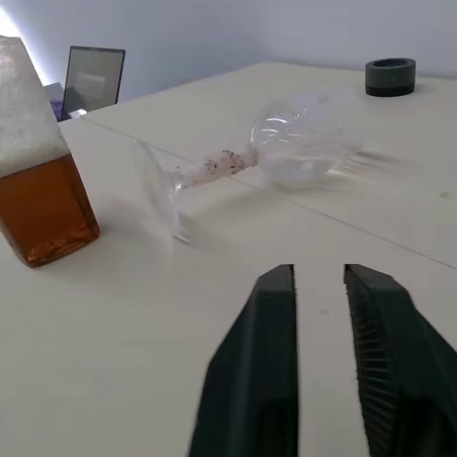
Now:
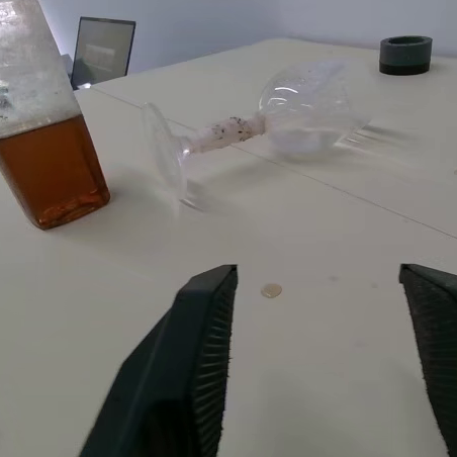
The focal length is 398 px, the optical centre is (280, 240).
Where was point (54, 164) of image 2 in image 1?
[42, 203]
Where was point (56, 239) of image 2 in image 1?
[45, 277]
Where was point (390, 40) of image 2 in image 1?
[375, 63]
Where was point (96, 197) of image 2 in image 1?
[86, 232]
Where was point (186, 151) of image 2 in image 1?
[178, 186]
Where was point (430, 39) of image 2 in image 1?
[413, 61]
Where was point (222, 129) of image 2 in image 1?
[215, 165]
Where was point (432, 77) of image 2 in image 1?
[417, 98]
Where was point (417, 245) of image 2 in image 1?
[410, 275]
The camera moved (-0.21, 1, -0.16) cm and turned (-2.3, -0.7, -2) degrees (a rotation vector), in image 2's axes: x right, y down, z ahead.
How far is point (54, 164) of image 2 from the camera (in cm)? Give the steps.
Same point in image 1: (42, 203)
Lens distortion: too large to triangulate
Depth by eye ≈ 25.3 cm
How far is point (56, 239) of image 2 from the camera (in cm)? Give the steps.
Same point in image 1: (45, 277)
Lens distortion: too large to triangulate
Depth by eye ≈ 26.2 cm
